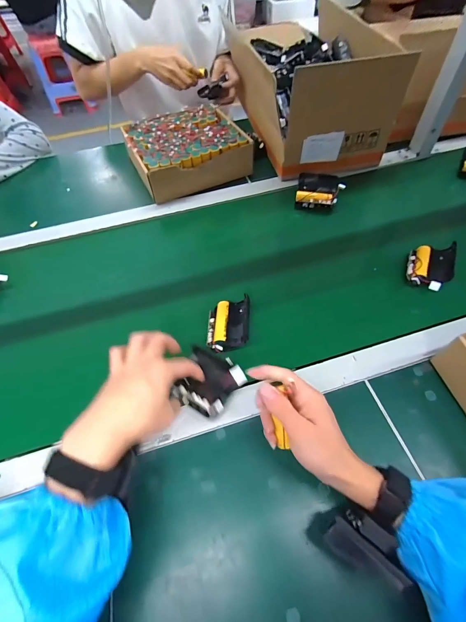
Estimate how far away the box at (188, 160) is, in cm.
70.0
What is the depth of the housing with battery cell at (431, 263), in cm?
49.9
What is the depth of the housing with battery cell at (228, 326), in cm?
45.5
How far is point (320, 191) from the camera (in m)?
0.619
